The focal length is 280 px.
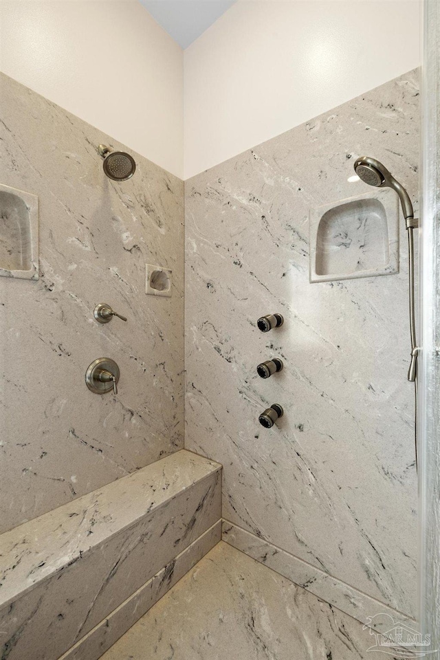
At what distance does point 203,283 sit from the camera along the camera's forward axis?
5.01 feet

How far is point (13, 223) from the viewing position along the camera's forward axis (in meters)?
1.02

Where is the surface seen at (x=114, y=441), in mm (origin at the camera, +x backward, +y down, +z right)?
(-1276, 506, -477)

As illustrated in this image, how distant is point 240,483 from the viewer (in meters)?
1.38

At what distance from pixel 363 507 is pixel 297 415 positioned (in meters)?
0.38

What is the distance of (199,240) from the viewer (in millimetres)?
1542

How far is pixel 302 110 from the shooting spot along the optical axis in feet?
3.87

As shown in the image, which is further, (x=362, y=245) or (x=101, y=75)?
(x=101, y=75)

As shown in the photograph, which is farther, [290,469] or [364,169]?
[290,469]

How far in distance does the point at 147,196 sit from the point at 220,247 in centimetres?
44

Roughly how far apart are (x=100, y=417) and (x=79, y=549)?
46 cm

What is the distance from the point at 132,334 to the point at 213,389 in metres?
0.50

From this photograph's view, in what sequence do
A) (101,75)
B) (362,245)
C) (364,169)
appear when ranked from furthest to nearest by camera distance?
1. (101,75)
2. (362,245)
3. (364,169)

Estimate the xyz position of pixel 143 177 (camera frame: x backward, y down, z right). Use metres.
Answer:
(-1.40, -0.76, -0.38)

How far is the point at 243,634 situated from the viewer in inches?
39.4

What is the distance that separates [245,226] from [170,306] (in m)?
0.57

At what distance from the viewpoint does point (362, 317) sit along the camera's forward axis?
1038 millimetres

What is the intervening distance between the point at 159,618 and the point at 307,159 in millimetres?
1879

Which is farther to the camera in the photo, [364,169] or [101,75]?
[101,75]

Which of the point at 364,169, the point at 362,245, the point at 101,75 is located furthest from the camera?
the point at 101,75

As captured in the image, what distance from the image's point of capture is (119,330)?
1.30m

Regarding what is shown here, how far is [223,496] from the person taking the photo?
1.45 metres

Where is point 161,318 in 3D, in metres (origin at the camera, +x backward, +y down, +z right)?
(-1.49, -0.06, -0.31)
